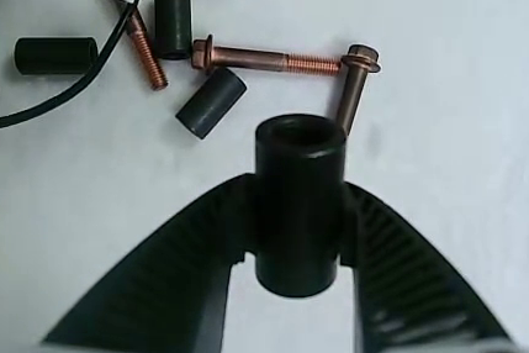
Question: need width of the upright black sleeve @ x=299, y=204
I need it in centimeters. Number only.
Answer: 2.1

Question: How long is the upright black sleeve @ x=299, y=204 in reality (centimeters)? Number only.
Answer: 4.2

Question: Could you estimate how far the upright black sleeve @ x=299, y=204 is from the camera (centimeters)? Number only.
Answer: 11.8

